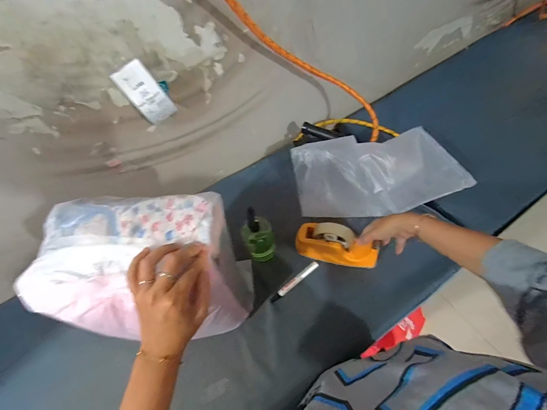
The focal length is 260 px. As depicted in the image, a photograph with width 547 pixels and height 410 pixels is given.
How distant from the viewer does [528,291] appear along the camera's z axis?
1.024 feet

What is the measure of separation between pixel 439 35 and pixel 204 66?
2.804 ft

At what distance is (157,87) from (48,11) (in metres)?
0.167

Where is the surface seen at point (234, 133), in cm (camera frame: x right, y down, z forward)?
(-11.1, -20.5, 73.5)

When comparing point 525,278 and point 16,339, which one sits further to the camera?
point 16,339

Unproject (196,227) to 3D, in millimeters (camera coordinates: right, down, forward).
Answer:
(-101, 30, 338)

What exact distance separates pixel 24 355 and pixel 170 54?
915mm

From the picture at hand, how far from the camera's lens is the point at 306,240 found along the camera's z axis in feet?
2.087

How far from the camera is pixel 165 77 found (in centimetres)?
51.0

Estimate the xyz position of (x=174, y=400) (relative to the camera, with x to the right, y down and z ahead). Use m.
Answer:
(-0.206, 0.408, 0.536)

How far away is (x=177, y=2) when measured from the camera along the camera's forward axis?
427 millimetres

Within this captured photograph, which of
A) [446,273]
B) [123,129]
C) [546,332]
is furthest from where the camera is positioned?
[446,273]

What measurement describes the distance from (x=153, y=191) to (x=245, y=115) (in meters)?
0.322

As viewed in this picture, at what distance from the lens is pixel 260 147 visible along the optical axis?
810mm

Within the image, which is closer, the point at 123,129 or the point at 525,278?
the point at 525,278

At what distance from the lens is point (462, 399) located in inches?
8.02

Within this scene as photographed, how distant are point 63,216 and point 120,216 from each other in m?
0.094

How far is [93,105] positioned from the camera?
46.9cm

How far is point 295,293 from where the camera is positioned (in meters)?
0.628

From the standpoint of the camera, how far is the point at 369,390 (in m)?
0.285

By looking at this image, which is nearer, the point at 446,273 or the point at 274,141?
the point at 446,273

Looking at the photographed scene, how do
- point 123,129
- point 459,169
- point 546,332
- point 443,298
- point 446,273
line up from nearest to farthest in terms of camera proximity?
point 546,332 < point 123,129 < point 446,273 < point 459,169 < point 443,298

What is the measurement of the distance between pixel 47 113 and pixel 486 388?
0.670 metres
